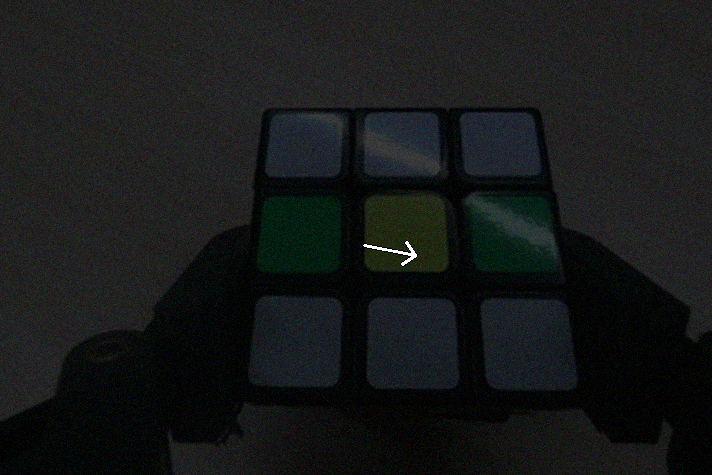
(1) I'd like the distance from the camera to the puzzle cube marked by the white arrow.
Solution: Roughly 7.4 centimeters from the viewpoint.
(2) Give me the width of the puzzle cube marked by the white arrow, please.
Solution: I'd put it at 5.0 centimeters.
